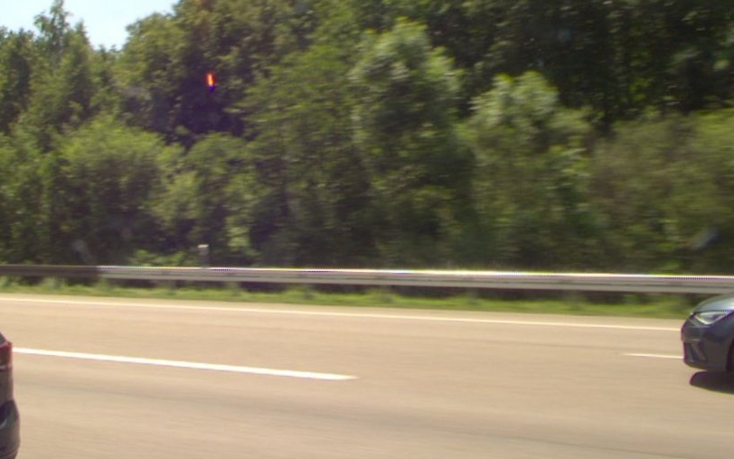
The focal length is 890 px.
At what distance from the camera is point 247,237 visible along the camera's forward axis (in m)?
26.8

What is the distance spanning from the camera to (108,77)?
4543 centimetres

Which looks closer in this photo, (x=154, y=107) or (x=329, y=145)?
(x=329, y=145)

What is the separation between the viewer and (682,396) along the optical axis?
29.9 feet

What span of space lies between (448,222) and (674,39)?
45.0 feet

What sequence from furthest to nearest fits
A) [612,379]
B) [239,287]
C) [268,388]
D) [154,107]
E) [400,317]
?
[154,107] > [239,287] > [400,317] > [612,379] > [268,388]

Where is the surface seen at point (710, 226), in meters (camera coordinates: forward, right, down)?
(22.67, 7.95, -0.06)

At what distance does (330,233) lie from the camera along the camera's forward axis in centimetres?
2580

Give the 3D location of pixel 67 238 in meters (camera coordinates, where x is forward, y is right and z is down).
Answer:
(30.54, -10.69, 0.31)

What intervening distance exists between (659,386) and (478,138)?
16120 mm

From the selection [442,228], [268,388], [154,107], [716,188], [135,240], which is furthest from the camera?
[154,107]

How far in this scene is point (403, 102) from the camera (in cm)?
2502

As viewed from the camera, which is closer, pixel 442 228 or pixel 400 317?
pixel 400 317

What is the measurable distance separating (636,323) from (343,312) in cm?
555

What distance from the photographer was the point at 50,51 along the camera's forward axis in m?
58.3

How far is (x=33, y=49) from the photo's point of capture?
48081mm

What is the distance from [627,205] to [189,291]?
450 inches

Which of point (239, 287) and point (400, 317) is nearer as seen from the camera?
point (400, 317)

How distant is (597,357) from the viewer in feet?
38.9

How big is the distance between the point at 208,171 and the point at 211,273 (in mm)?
6570

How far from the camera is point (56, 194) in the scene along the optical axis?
101 ft

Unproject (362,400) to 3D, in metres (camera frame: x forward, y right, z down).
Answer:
(8.40, -0.06, 1.54)

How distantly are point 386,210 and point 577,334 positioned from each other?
11.7 meters
